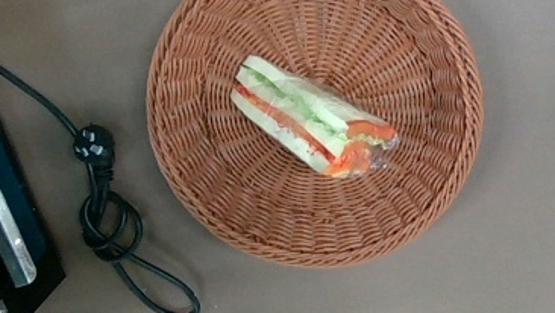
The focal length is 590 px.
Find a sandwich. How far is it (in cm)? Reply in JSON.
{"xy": [313, 119], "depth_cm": 46.3}
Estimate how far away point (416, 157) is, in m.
0.57
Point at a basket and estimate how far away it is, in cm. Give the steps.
Position in the image: (199, 49)
Endpoints: (147, 105), (482, 105)
Apparent size = 482 - 147 = 335 px
True size: about 29.3 cm
Depth = focal length * true size / apparent size = 590 * 29.3 / 335 = 51.6 cm
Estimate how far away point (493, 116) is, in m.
0.57
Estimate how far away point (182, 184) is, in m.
0.53
